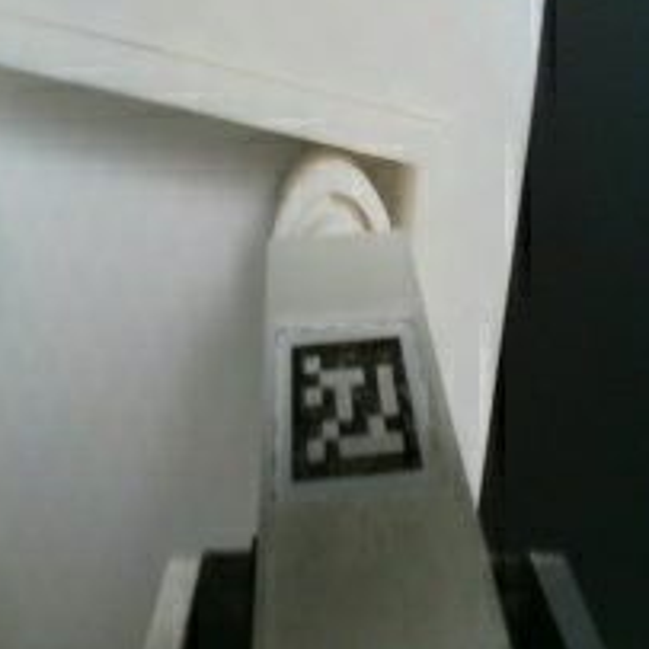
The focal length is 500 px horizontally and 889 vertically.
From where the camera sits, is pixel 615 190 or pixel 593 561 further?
pixel 593 561

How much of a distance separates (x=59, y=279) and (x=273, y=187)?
0.211 ft

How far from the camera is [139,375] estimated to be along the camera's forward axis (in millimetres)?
155

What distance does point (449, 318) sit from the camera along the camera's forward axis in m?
0.130

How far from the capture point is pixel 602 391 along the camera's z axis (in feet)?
0.554

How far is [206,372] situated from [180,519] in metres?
0.030

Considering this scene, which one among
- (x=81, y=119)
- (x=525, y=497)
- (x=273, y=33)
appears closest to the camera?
(x=273, y=33)

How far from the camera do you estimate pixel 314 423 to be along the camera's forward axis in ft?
0.268

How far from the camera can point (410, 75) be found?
12.0cm

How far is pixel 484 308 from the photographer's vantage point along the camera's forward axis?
0.130 metres

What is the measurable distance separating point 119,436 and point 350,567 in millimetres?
111

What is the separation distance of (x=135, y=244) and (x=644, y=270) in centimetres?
15.9

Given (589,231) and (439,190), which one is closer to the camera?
(439,190)

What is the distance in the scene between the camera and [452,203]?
0.410ft

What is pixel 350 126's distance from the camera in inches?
4.75

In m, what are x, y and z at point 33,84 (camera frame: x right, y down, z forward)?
(-0.079, -0.037, 0.139)

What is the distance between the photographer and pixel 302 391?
85 millimetres

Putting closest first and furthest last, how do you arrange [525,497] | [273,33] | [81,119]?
[273,33] < [81,119] < [525,497]

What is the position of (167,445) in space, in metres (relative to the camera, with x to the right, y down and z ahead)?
(-0.049, 0.021, 0.159)

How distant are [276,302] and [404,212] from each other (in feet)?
0.148

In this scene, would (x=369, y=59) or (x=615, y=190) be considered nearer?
(x=369, y=59)

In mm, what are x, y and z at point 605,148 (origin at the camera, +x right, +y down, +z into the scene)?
(87, -30, 155)

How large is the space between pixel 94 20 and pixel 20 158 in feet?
0.149
